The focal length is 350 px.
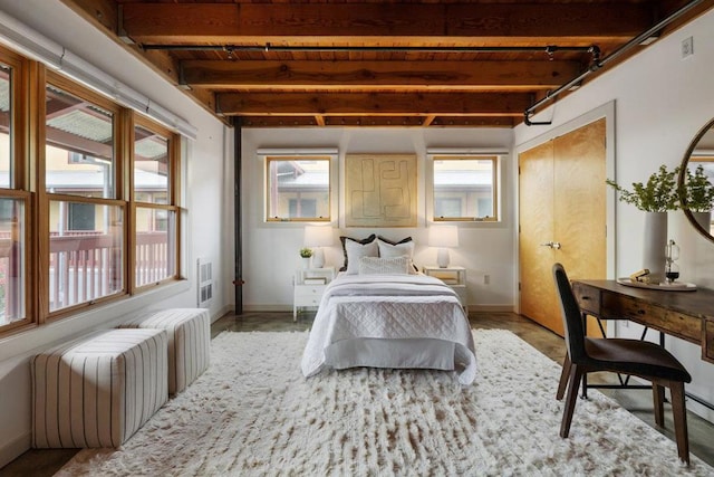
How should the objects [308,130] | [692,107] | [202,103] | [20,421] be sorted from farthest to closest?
[308,130], [202,103], [692,107], [20,421]

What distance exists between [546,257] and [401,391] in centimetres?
265

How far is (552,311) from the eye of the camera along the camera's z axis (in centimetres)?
398

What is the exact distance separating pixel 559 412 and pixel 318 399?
1.52 metres

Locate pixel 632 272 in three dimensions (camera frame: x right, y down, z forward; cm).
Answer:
(223, 27, 286)

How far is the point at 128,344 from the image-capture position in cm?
198

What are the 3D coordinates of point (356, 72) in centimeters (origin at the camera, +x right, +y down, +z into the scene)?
(-1, -163, 345)

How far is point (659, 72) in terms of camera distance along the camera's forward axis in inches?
101

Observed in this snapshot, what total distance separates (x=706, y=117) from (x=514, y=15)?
4.66ft

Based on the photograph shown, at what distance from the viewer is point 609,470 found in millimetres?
1674

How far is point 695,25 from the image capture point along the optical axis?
2.28 meters

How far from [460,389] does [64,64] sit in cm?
324

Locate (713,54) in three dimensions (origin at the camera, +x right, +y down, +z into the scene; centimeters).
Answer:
(218, -112, 215)

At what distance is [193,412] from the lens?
219 cm

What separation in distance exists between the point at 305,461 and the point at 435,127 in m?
4.37

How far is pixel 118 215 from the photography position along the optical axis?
274 cm

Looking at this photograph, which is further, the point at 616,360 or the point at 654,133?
the point at 654,133

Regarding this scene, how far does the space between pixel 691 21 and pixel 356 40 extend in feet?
7.30

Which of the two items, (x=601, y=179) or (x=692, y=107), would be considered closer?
(x=692, y=107)

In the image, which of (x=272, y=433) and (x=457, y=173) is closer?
(x=272, y=433)

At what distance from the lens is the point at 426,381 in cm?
263

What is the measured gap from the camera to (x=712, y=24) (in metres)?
2.16

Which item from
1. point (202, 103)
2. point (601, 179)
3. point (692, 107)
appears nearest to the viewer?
point (692, 107)
